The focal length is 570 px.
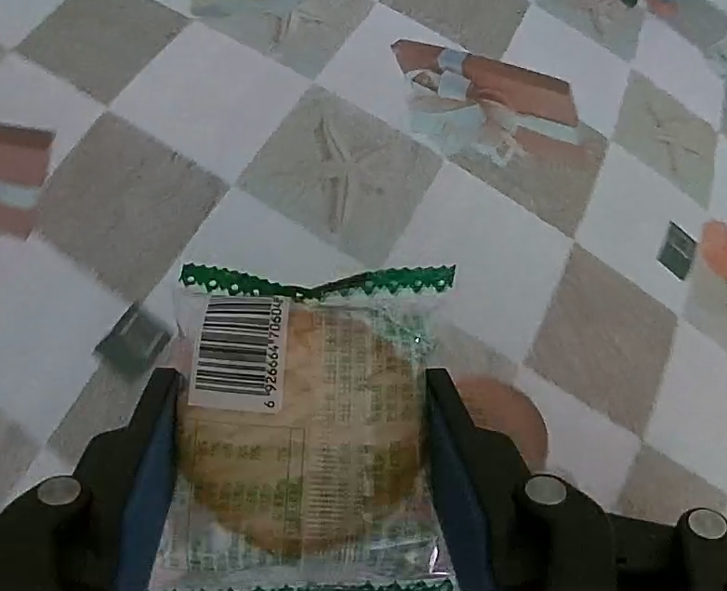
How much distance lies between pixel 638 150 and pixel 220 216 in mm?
203

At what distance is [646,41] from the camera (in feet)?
0.930

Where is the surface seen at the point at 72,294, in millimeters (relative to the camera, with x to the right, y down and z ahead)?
(-107, 1, 191)

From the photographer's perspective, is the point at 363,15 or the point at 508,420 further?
the point at 363,15

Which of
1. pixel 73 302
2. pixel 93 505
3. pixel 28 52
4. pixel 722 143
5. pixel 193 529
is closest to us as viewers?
pixel 93 505

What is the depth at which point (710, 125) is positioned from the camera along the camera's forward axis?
0.274 m

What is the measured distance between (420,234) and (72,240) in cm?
13.6

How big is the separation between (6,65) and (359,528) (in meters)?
0.246

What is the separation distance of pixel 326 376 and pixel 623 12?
306 mm

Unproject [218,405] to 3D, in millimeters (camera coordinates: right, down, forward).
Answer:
(-26, 20, 99)

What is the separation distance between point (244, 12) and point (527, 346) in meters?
0.194

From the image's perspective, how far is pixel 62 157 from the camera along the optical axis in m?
0.204

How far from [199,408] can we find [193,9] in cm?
21.0

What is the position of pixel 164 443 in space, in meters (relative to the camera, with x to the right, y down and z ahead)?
(-0.033, 0.026, 0.090)

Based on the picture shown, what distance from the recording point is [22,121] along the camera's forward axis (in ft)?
0.672

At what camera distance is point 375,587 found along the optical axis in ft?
0.324

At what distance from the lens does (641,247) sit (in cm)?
24.1

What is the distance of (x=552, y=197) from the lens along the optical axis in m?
0.239

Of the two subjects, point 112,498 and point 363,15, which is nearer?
point 112,498

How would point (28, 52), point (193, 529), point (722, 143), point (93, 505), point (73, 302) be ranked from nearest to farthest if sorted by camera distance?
1. point (93, 505)
2. point (193, 529)
3. point (73, 302)
4. point (28, 52)
5. point (722, 143)

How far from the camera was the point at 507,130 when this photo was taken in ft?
0.803

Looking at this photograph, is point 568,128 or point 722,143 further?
point 722,143

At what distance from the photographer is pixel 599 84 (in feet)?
0.867
